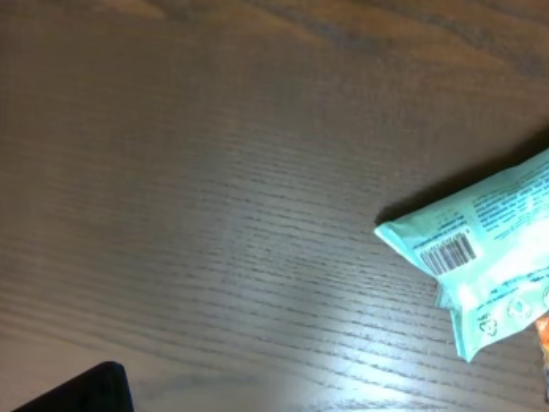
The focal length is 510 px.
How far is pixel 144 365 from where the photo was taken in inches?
11.87

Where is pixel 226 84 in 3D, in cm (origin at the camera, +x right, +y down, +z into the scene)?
(-2.2, -5.7, 25.0)

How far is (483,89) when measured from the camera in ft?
0.74

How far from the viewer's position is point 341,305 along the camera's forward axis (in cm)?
26.8

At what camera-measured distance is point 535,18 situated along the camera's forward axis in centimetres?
21.3

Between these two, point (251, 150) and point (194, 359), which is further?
point (194, 359)

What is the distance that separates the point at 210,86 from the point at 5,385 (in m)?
0.22

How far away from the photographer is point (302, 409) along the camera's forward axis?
0.29 metres

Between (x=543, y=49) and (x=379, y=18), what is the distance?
0.08m

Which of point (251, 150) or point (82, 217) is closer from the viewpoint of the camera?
point (251, 150)

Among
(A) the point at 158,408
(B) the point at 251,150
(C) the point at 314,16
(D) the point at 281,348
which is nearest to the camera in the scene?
(C) the point at 314,16

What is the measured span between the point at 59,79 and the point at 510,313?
0.24 meters

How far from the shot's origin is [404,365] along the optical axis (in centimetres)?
27.0

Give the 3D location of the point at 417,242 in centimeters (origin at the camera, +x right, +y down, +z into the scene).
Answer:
(6.7, 1.7, 23.3)

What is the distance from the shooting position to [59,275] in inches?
11.65

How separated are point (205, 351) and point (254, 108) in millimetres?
137

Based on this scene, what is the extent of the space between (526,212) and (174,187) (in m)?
0.17

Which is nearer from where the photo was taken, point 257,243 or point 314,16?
point 314,16

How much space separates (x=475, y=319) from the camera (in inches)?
9.24

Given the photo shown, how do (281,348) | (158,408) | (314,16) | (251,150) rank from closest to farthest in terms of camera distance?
(314,16)
(251,150)
(281,348)
(158,408)

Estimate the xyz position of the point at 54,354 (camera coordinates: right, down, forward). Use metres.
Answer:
(-0.123, 0.084, 0.311)

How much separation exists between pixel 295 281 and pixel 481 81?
136 millimetres

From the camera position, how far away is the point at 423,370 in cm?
26.9
